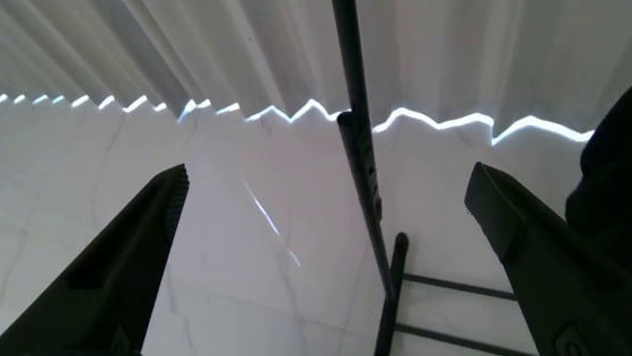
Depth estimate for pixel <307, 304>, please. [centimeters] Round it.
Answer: 104 centimeters
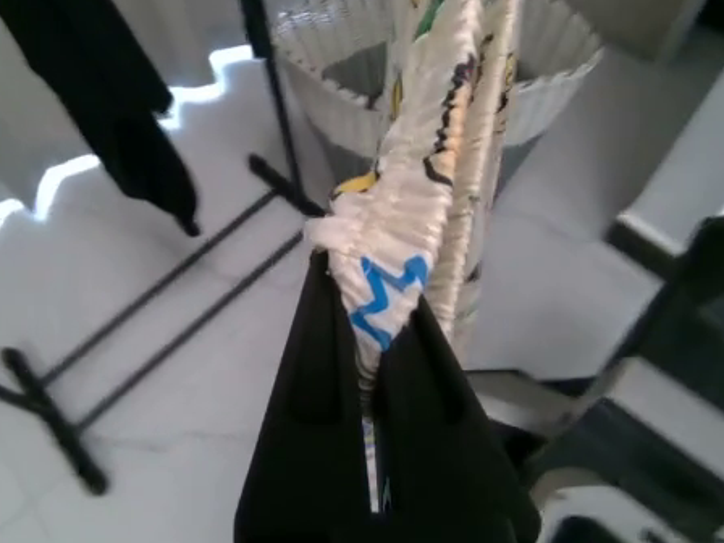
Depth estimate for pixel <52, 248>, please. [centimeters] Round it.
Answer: 120 centimeters
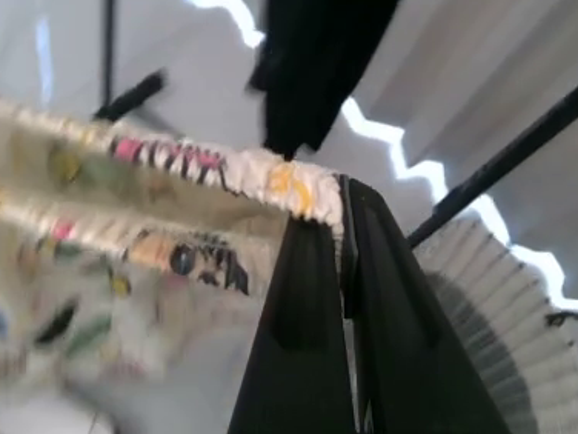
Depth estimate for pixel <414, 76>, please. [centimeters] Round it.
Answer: 133 centimeters
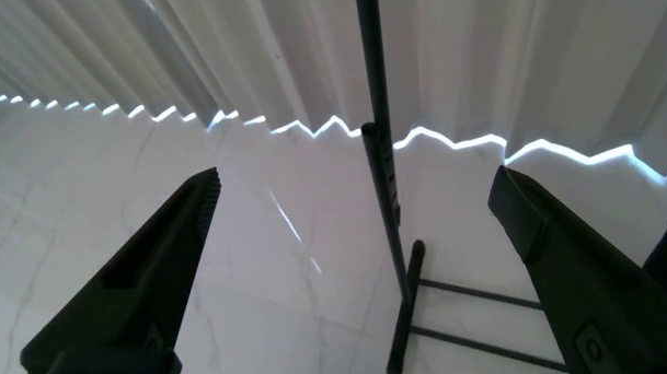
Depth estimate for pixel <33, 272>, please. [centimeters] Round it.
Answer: 137 centimeters
